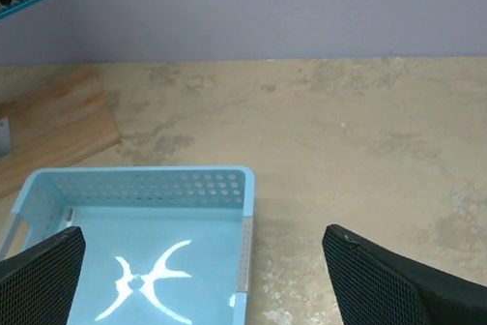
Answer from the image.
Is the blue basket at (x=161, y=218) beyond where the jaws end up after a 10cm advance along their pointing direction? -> Yes
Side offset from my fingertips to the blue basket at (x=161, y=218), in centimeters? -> Close to 5.8cm left.
